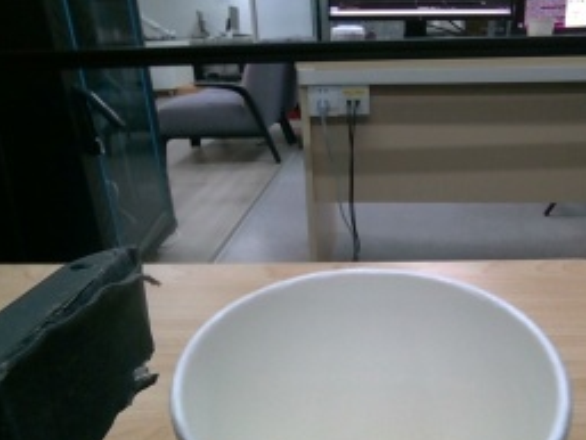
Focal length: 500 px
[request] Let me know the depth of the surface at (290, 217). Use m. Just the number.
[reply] 2.3
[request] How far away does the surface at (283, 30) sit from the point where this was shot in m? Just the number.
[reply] 4.8
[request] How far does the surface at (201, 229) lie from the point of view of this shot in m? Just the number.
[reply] 2.3
